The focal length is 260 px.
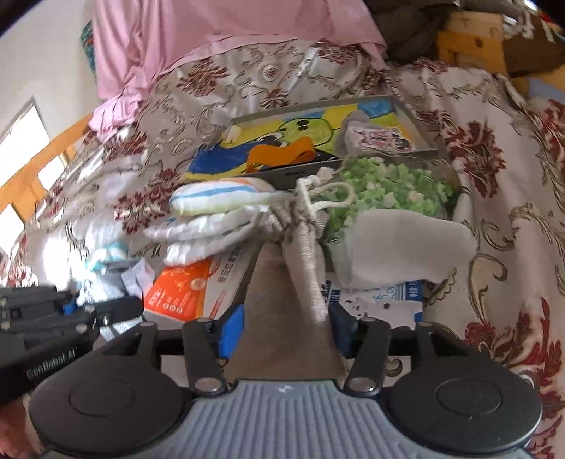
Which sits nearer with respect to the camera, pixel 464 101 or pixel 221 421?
pixel 221 421

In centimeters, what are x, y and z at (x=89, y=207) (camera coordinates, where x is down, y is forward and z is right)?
(-6.3, 34.5, -33.0)

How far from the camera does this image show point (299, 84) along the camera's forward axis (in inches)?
20.48

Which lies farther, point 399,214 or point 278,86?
point 278,86

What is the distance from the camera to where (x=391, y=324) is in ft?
0.537

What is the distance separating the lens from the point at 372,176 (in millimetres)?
241

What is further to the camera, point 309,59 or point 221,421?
point 309,59

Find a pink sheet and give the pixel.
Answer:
[212, 35]

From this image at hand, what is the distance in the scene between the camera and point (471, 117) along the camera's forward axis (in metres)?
0.306

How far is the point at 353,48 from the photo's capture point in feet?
1.825

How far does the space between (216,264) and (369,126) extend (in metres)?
0.282

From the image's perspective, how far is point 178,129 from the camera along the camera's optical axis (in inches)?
20.51

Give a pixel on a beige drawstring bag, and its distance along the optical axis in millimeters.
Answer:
[300, 282], 132 millimeters

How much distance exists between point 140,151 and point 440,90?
0.646m

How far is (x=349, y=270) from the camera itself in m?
0.187

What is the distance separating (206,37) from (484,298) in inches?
40.84

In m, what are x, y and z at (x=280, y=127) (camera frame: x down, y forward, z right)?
(-0.234, 0.486, -0.010)

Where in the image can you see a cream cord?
[318,198]

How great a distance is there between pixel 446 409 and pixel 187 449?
54 mm

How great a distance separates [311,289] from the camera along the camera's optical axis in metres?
0.127
